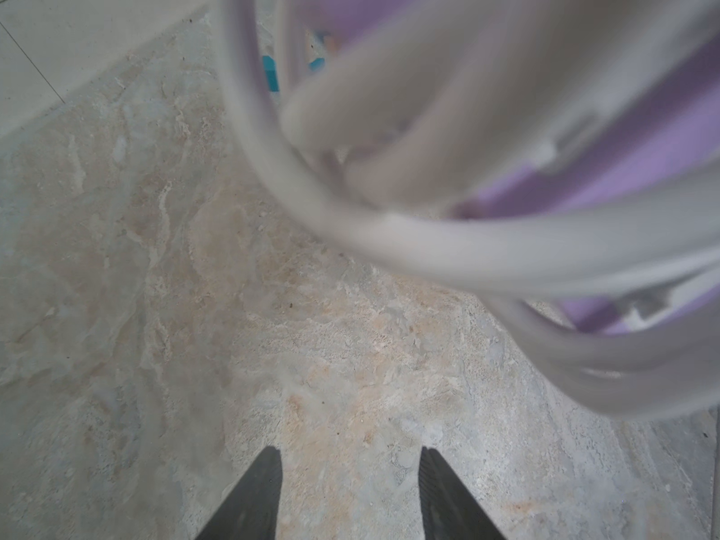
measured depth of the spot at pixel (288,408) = 23.0 cm
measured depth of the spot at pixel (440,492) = 7.0 cm
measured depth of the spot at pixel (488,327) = 28.1 cm
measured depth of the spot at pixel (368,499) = 21.2 cm
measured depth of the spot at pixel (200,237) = 28.1 cm
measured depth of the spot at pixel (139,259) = 26.5 cm
